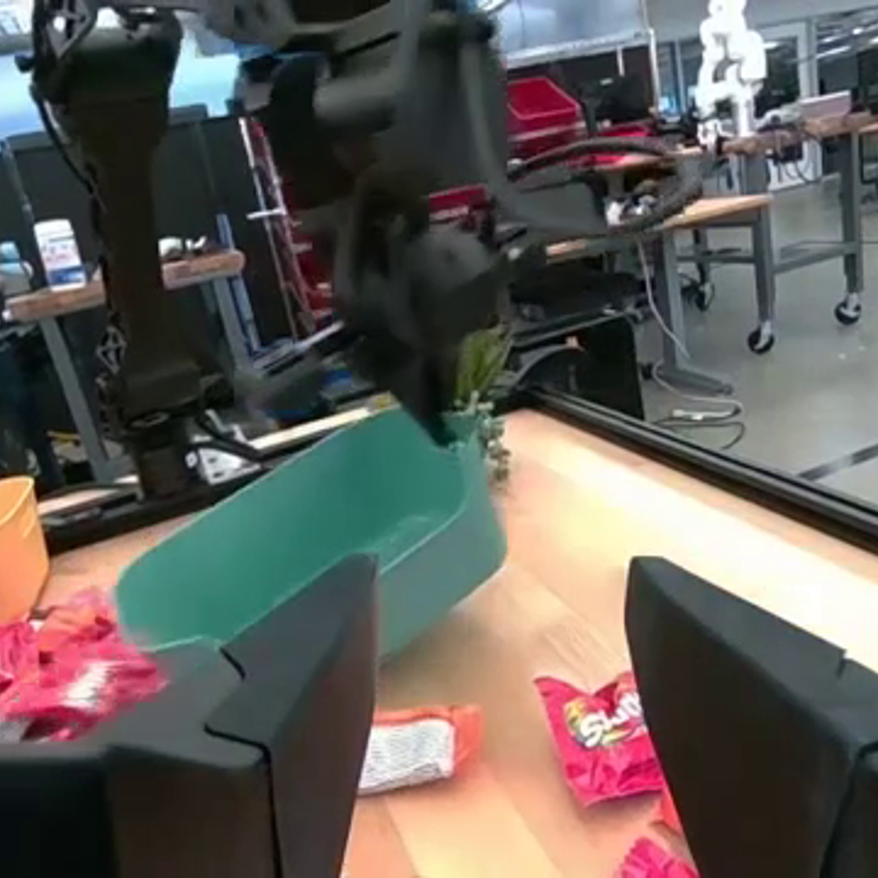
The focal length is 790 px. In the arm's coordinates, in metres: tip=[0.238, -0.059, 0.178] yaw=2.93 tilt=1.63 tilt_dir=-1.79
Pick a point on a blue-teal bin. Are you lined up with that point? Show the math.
Blue-teal bin: pixel (376, 496)
Where the gripper would land if lowered vertically: below the image
Offset right in the image ~ -0.079 m
Offset up in the image ~ 0.389 m
Image right, in the arm's axes = (cos(yaw), sin(yaw)) = (cos(2.93), sin(2.93)) = (-0.978, 0.210)
Image up, in the arm's axes = (-sin(yaw), cos(yaw)) = (-0.210, -0.978)
Move = offset right * image right + offset up * image up = -0.079 * (-0.978, 0.210) + 0.389 * (-0.210, -0.978) = (-0.004, -0.397) m
Goal = tip + move = (0.238, -0.059) + (-0.004, -0.397) = (0.234, -0.456) m
Length of the move = sqrt((-0.004)**2 + (-0.397)**2) = 0.397 m
Lined up (within 0.02 m)? 0.397 >= 0.02, so no
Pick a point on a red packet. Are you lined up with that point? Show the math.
Red packet: pixel (593, 720)
Where the gripper would land if lowered vertically: below the image
Offset right in the image ~ 0.019 m
Offset up in the image ~ 0.188 m
Image right, in the arm's axes = (cos(yaw), sin(yaw)) = (cos(2.93), sin(2.93)) = (-0.978, 0.210)
Image up, in the arm's axes = (-sin(yaw), cos(yaw)) = (-0.210, -0.978)
Move = offset right * image right + offset up * image up = 0.019 * (-0.978, 0.210) + 0.188 * (-0.210, -0.978) = (-0.058, -0.180) m
Goal = tip + move = (0.238, -0.059) + (-0.058, -0.180) = (0.180, -0.239) m
Length of the move = sqrt((-0.058)**2 + (-0.180)**2) = 0.189 m
Lined up (within 0.02 m)? 0.189 >= 0.02, so no
